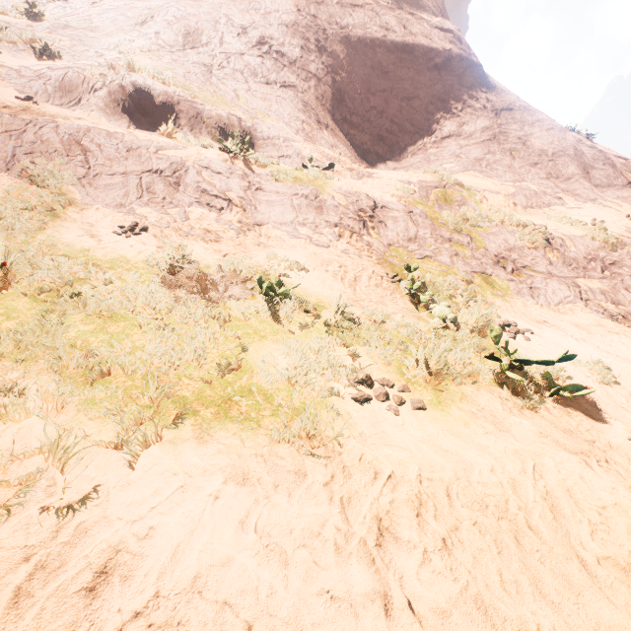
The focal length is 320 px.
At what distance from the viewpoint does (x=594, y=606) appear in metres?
1.75

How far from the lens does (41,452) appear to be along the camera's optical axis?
177cm

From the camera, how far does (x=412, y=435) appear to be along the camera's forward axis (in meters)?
2.68

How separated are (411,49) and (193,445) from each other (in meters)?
18.5

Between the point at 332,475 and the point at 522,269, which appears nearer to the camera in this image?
the point at 332,475

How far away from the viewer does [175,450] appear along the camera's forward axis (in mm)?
2055

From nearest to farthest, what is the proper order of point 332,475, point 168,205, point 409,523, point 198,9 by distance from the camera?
point 409,523 < point 332,475 < point 168,205 < point 198,9

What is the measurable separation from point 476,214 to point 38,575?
10.4m

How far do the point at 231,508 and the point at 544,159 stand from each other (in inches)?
673

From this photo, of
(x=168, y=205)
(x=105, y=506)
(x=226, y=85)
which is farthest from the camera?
(x=226, y=85)

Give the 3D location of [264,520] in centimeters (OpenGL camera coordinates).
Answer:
(-29, -116, -178)

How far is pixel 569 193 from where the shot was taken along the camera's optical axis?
40.1 feet

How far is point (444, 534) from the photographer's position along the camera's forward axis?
1.91 meters

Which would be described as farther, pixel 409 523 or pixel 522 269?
pixel 522 269

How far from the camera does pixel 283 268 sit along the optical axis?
5.48m

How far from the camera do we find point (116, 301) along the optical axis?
3668 millimetres

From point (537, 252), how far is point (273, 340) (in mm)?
8279

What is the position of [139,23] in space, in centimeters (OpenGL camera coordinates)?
(-685, 1137, -1227)

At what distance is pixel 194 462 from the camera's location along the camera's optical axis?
199 cm

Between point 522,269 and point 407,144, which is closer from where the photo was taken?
point 522,269

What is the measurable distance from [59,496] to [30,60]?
13.7 metres

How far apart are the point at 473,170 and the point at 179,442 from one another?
14427 mm

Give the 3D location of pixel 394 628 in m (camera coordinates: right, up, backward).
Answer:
(0.37, -1.46, -1.47)
